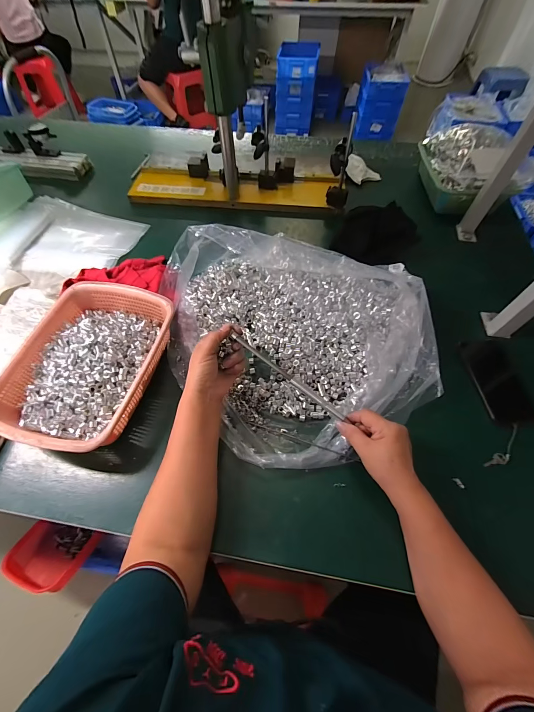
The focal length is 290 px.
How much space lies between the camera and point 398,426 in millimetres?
396

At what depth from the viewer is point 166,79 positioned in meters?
2.128

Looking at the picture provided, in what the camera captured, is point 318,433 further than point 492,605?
Yes

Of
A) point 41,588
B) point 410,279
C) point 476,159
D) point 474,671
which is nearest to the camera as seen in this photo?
point 474,671

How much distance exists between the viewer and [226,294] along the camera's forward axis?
0.599 meters

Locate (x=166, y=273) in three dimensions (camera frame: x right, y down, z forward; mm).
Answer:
(-189, -152, 546)

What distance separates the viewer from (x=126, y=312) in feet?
1.862

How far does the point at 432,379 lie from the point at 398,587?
0.989 feet

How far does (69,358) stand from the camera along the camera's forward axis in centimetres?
47.7

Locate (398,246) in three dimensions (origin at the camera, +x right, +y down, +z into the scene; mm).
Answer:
(292, -239, 663)

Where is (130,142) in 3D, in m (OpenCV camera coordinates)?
(-0.445, -0.691, 0.958)

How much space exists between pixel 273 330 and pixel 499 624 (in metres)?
0.477

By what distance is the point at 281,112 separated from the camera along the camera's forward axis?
221.5cm

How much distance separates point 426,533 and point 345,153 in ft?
2.437

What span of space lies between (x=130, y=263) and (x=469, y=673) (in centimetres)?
79.0

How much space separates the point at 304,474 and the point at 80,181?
106.3cm

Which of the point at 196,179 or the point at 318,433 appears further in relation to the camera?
the point at 196,179

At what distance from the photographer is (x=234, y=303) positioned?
59.0 cm

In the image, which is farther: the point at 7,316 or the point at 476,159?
the point at 476,159

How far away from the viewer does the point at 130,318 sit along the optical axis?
547mm

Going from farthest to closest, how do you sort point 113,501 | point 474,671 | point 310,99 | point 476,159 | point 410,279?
point 310,99
point 476,159
point 410,279
point 113,501
point 474,671

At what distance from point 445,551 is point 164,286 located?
1.899 ft

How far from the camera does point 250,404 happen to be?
488mm
